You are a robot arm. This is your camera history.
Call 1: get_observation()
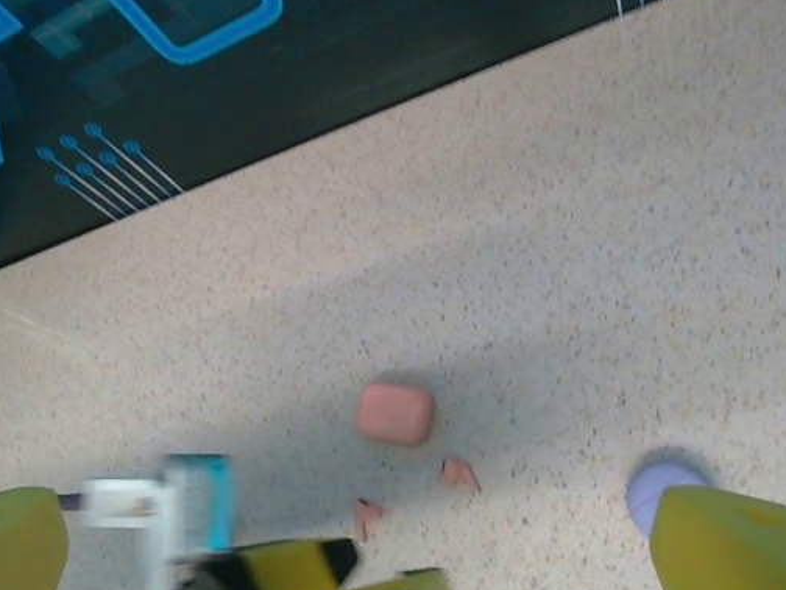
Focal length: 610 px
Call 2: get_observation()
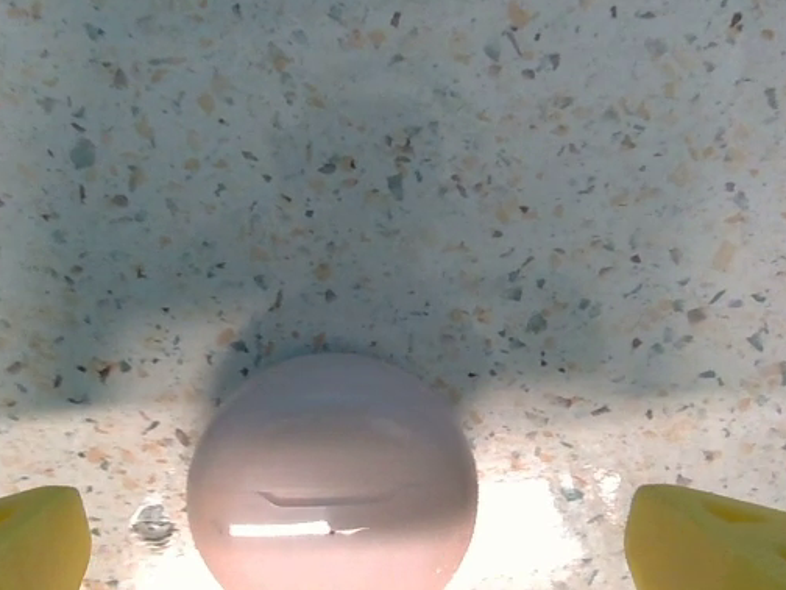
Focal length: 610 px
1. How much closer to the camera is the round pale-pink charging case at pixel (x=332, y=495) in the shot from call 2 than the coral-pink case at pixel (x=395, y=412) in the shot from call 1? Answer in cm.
35.8 cm
